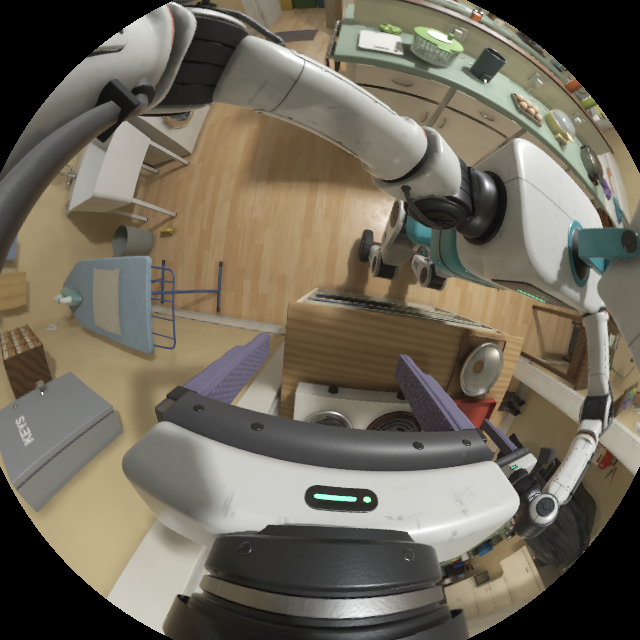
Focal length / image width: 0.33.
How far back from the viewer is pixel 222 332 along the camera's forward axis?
1.228 meters

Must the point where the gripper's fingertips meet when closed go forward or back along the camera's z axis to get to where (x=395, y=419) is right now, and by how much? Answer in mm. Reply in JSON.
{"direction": "forward", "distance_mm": 325}

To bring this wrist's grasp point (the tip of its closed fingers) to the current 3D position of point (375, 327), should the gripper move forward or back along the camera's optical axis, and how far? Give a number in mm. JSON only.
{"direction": "forward", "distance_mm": 363}

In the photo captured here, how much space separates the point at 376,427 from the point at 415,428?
0.410ft

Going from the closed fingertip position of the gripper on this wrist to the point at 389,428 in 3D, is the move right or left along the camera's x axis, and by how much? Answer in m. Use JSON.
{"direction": "right", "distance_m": 0.188}

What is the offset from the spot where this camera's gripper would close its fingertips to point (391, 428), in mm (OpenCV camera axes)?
(210, 304, 373)

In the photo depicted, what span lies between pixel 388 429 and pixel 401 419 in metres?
0.049

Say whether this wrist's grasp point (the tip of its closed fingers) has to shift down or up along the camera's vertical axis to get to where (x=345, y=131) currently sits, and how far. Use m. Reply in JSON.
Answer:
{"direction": "up", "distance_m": 0.180}

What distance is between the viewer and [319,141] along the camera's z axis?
3.864 ft

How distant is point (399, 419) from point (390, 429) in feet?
0.238

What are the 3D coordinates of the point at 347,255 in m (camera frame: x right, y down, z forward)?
(0.182, -0.427, 1.353)

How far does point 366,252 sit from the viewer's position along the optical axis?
1.155 metres

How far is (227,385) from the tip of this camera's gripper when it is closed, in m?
0.113

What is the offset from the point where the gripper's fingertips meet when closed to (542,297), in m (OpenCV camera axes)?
(0.361, -0.073, 0.009)

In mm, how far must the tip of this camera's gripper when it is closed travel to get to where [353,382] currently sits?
437

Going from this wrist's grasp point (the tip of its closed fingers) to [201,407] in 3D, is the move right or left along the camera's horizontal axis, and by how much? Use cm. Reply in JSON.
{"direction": "left", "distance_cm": 5.8}

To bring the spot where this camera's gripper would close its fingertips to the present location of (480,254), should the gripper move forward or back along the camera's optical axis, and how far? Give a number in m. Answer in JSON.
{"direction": "forward", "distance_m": 0.027}

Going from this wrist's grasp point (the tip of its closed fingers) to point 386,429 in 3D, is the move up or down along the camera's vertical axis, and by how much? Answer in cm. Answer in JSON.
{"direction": "down", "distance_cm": 28.2}

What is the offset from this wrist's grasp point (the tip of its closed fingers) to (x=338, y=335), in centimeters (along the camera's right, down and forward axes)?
(3.7, 0.7, 37.5)

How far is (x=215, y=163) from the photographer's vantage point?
4.091ft
